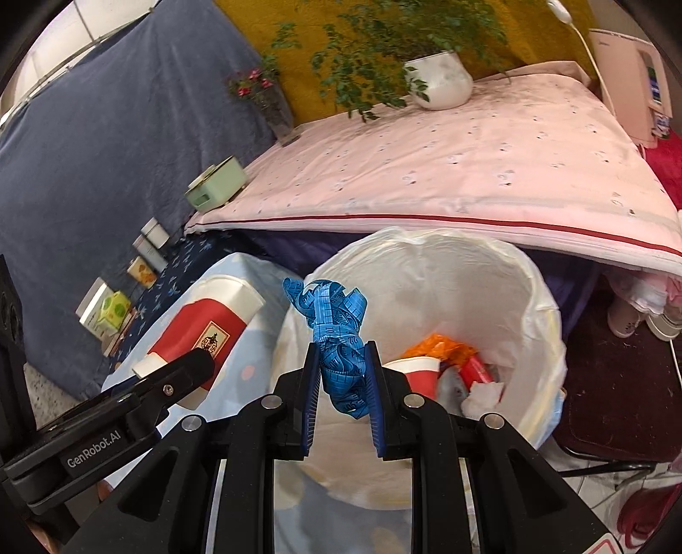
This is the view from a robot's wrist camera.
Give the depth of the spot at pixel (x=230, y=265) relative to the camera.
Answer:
507 mm
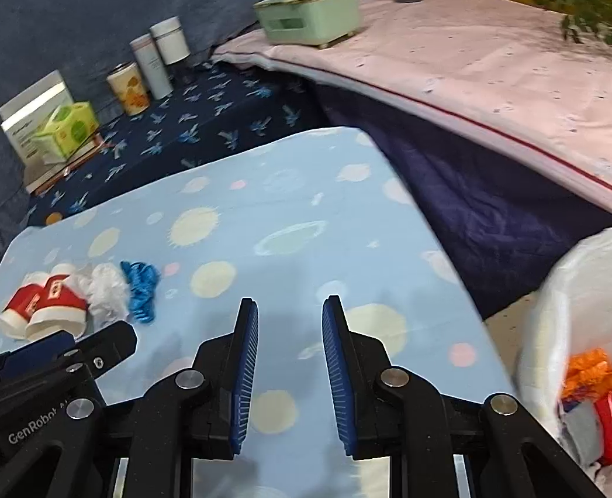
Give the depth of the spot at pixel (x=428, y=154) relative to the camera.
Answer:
680 mm
